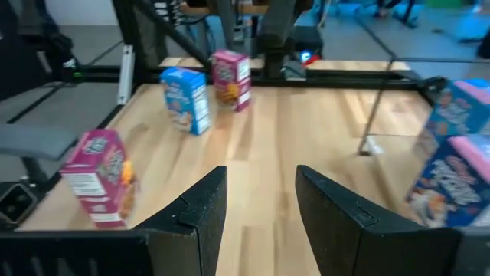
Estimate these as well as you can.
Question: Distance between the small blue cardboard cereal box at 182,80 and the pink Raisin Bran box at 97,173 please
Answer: 8.6 inches

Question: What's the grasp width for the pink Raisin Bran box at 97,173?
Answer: Best guess: 3.0 inches.

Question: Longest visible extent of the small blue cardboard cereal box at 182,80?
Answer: Estimated 4.8 inches.

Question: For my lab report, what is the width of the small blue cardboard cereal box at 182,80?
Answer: 3.3 inches, roughly.

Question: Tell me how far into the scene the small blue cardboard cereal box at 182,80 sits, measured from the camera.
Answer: Its depth is about 17.2 inches.

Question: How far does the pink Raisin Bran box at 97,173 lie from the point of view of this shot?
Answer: That's 11.0 inches.

